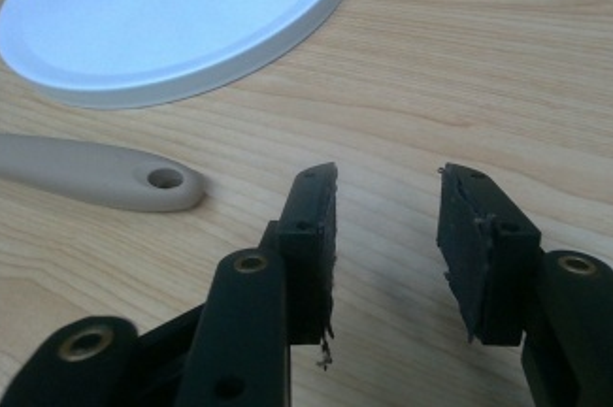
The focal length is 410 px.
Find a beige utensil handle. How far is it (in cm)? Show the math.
Position in the image: (123, 178)
Opposite edges: (70, 194), (80, 143)
Apparent size = √((80 − 70)² + (194 − 143)²) = 52 px
Real size ≈ 2.0 cm
Depth = focal length × real size / apparent size = 410 × 2.0 / 52 = 15.8 cm
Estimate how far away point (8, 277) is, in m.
0.15
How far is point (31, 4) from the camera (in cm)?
23.9
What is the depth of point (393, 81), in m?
0.18
